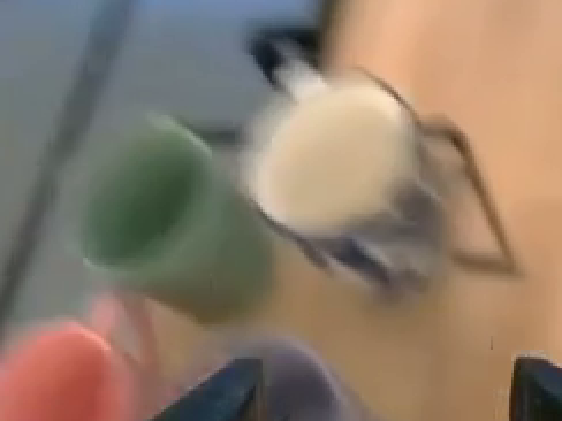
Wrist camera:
[INFO] distant one of the point at 397,341, the point at 49,314: The point at 49,314
[INFO] distant one of the point at 376,300, the point at 272,401: The point at 376,300
[INFO] distant one of the point at 120,44, the point at 445,254: The point at 120,44
[INFO] distance from the point at 445,254 to the point at 272,401: 12.0cm
[INFO] straight-line distance the point at 376,300 to the point at 397,341: 2.8cm
[INFO] sensor-to-point at 245,291 distance: 41.8cm
